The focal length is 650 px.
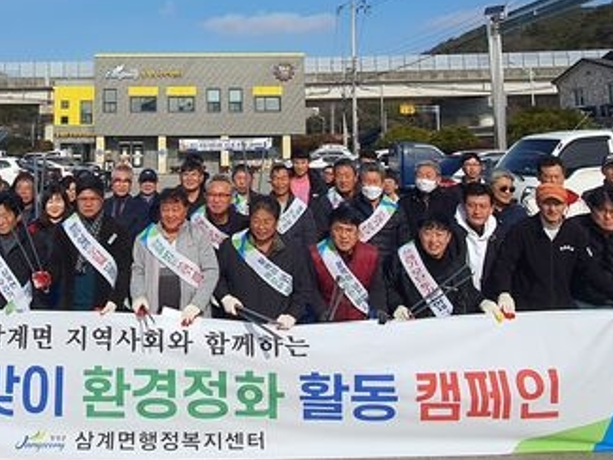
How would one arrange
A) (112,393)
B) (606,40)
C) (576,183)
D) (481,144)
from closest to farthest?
(112,393)
(576,183)
(481,144)
(606,40)

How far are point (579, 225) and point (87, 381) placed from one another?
3163 mm

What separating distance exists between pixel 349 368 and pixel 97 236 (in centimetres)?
177

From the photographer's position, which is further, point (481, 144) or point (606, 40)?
point (606, 40)

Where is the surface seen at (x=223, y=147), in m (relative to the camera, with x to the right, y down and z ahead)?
(-1.40, -1.37, 10.82)

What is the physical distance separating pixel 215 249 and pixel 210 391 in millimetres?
936

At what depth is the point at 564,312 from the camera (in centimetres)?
400

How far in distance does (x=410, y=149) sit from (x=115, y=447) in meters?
18.5

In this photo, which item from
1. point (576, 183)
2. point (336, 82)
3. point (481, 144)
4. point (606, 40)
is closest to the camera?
point (576, 183)

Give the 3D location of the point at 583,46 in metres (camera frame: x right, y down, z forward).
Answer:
(29.45, -19.87, 75.11)

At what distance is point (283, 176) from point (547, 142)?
7220 mm

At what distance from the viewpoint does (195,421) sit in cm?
362

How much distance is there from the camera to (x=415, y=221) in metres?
5.92

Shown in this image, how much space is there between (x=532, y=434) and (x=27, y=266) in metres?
3.20

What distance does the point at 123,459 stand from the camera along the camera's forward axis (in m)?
3.51

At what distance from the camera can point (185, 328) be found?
3.70 metres

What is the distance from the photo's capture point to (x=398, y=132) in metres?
44.0

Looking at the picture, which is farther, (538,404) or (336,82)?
(336,82)

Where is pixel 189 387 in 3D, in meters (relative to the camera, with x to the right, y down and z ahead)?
(-0.66, 0.89, 3.65)

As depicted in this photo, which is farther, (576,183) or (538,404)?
(576,183)

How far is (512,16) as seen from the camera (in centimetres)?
2454

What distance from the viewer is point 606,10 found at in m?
76.1

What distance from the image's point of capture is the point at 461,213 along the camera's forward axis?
466 centimetres
